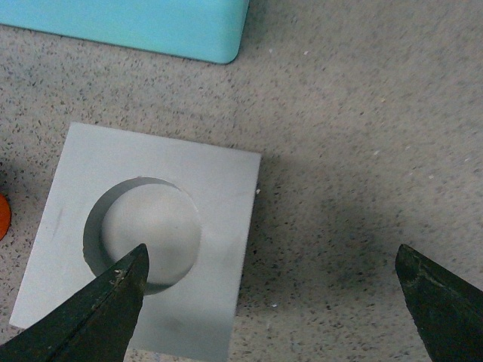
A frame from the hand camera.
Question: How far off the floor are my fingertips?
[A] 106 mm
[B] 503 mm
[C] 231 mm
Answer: [A]

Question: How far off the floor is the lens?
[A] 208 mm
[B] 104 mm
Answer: [A]

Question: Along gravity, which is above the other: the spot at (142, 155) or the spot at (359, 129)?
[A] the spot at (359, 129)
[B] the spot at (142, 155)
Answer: [B]

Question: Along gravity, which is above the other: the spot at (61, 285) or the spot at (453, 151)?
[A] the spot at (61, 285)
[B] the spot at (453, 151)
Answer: [A]

